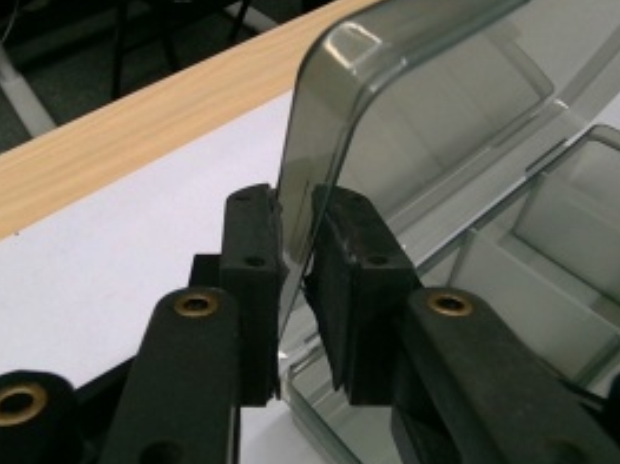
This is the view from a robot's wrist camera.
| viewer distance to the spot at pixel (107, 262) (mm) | 248 |
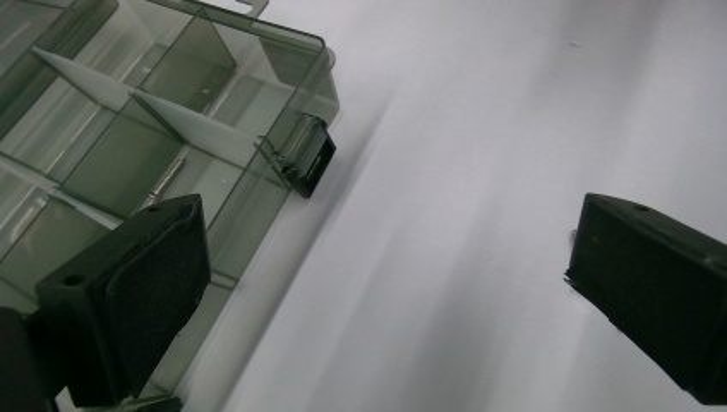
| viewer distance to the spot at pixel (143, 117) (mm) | 157 |
